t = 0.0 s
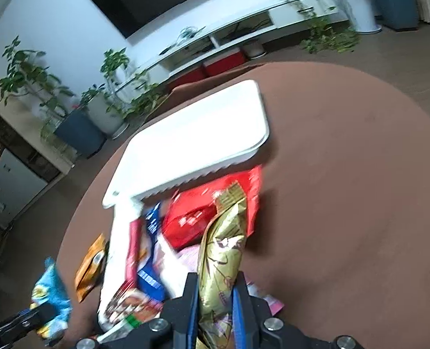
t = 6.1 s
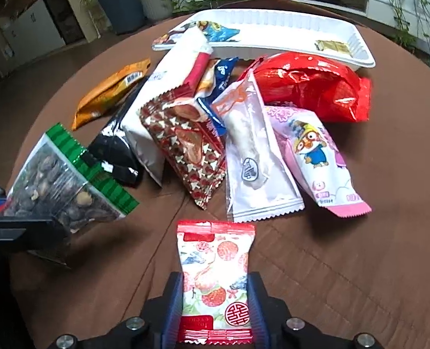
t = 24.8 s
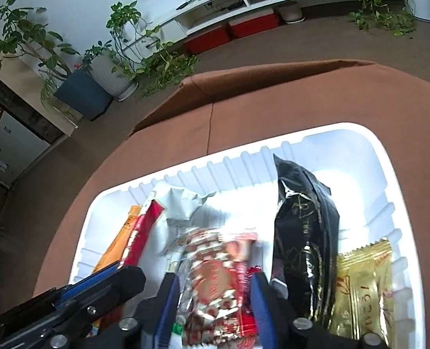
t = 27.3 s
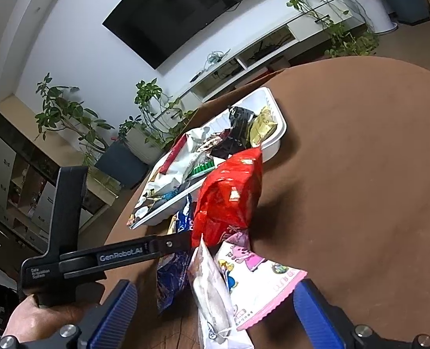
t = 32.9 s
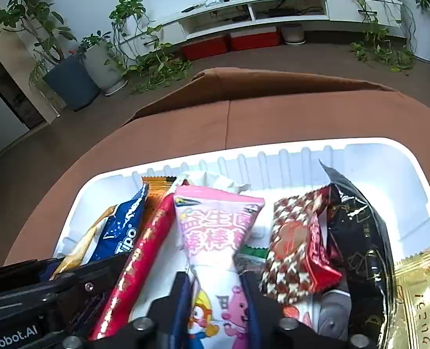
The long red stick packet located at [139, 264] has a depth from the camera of 10.1 centimeters.
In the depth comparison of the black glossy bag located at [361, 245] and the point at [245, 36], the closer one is the black glossy bag located at [361, 245].
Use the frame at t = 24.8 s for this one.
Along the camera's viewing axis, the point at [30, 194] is 237.1 centimeters out.
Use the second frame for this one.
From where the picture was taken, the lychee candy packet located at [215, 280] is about 11.3 centimeters away.
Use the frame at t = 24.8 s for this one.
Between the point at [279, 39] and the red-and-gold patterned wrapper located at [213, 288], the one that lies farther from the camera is the point at [279, 39].
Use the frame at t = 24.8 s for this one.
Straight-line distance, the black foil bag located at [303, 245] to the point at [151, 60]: 191.7 centimeters.
